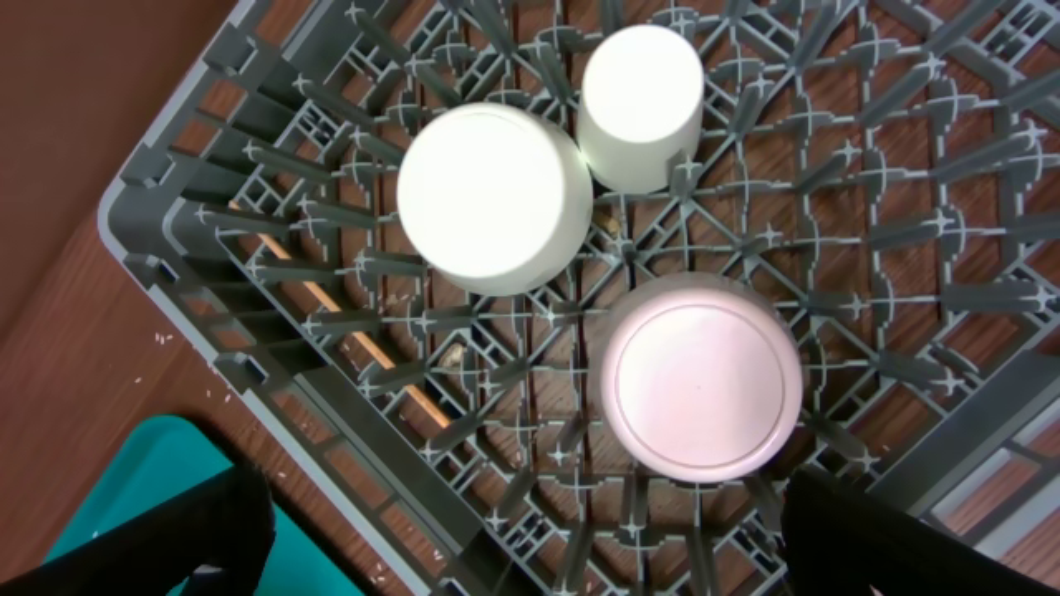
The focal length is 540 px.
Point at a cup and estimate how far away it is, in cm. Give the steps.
Pixel: (643, 101)
Edges: (581, 105), (701, 114)
Size in pixels = sqrt((701 - 581)**2 + (114 - 105)**2) = 120 px
True size ~ 5.8 cm
Distance from the camera = focal length * true size / size in pixels = 540 * 5.8 / 120 = 26.1 cm
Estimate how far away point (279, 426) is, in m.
0.315
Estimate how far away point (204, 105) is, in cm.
36.4
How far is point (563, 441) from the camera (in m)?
0.349
